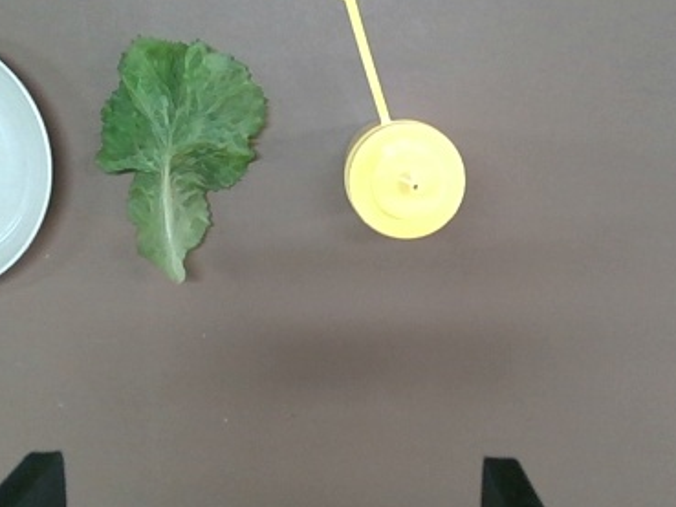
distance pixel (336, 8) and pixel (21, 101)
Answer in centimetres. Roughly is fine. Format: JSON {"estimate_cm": 24}
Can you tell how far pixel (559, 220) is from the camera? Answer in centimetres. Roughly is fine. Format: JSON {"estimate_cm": 54}
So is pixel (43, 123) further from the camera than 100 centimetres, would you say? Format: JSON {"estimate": false}
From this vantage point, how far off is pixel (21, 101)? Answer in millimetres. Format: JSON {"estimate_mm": 506}
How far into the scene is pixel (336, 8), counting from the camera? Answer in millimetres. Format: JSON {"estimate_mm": 510}
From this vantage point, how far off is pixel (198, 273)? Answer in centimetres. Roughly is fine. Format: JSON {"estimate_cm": 54}
